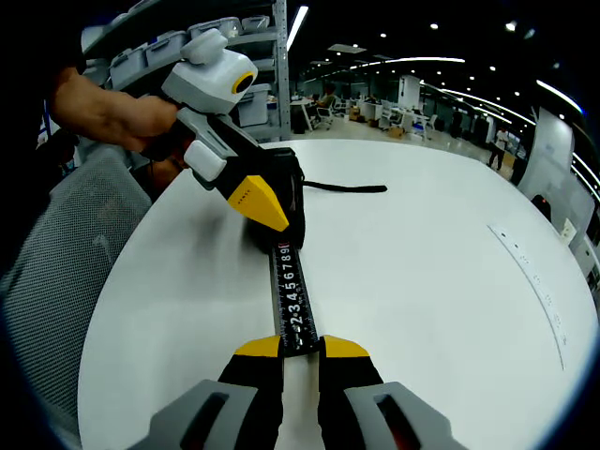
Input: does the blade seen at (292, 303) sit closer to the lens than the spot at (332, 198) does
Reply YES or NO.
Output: YES.
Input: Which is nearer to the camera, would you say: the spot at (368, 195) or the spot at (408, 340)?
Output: spot at (408, 340)
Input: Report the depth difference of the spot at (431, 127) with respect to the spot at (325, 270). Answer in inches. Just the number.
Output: 148.8
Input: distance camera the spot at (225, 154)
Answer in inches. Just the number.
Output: 5.1
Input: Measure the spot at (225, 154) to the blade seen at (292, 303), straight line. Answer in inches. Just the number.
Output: 4.7
